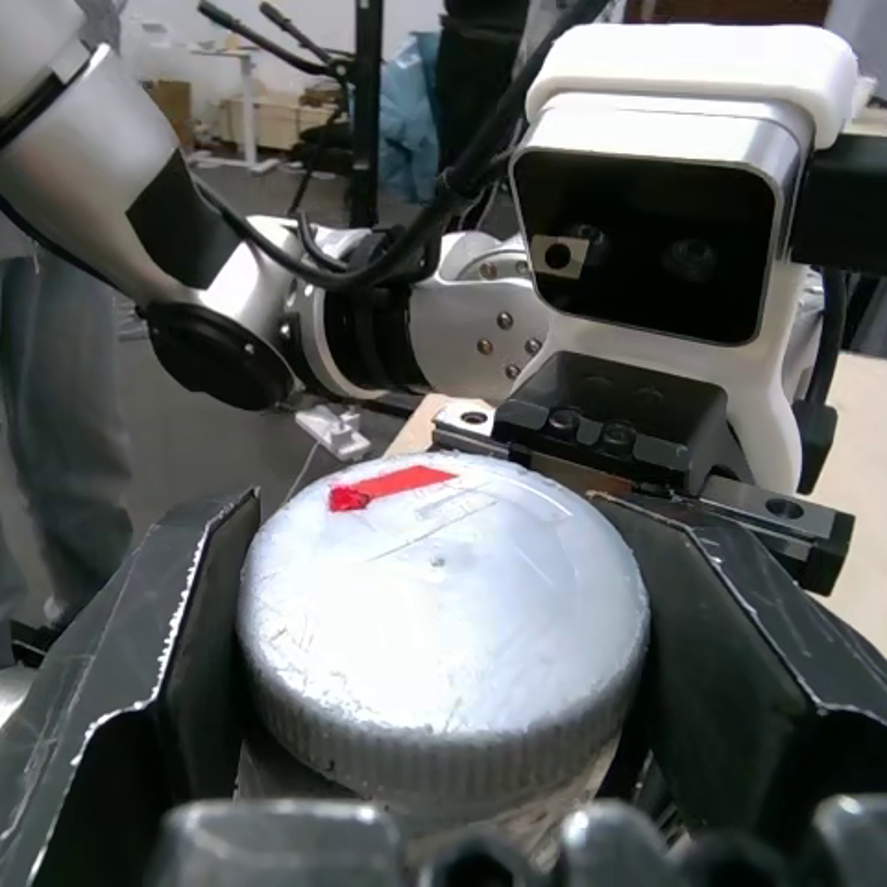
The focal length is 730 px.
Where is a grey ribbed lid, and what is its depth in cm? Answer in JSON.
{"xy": [442, 638], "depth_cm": 7.3}
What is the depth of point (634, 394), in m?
0.13
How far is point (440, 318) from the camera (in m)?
0.26
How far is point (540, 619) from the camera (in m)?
0.08
